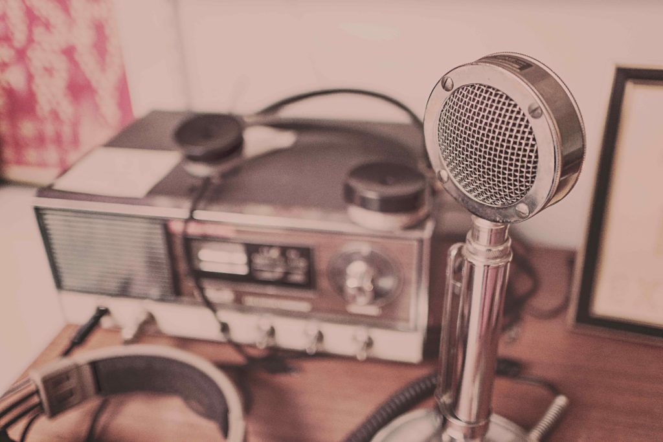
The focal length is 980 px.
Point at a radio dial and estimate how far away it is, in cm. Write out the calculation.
Position in the image: (364, 277)
Edges: (331, 266), (395, 288)
Size in pixels = sqrt((395 - 331)**2 + (288 - 266)**2) = 68 px
Physical size ~ 4.5 cm
Distance = focal length * physical size / size in pixels = 980 * 4.5 / 68 = 64.9 cm
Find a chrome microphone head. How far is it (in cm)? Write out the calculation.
Position in the image: (504, 137)
Edges: (470, 63), (539, 210)
Size in pixels = sqrt((539 - 470)**2 + (210 - 63)**2) = 162 px
Physical size ~ 8.1 cm
Distance = focal length * physical size / size in pixels = 980 * 8.1 / 162 = 49.0 cm
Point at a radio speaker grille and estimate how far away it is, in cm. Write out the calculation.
Position in the image: (107, 253)
Edges: (43, 233), (171, 274)
Size in pixels = sqrt((171 - 43)**2 + (274 - 233)**2) = 134 px
Physical size ~ 9.5 cm
Distance = focal length * physical size / size in pixels = 980 * 9.5 / 134 = 69.5 cm
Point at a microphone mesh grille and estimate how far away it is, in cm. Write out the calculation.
Position in the image: (488, 144)
Edges: (461, 86), (513, 202)
Size in pixels = sqrt((513 - 461)**2 + (202 - 86)**2) = 127 px
Physical size ~ 6.4 cm
Distance = focal length * physical size / size in pixels = 980 * 6.4 / 127 = 49.4 cm
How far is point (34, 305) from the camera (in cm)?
75.1
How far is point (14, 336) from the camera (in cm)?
72.9
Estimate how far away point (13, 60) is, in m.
0.733
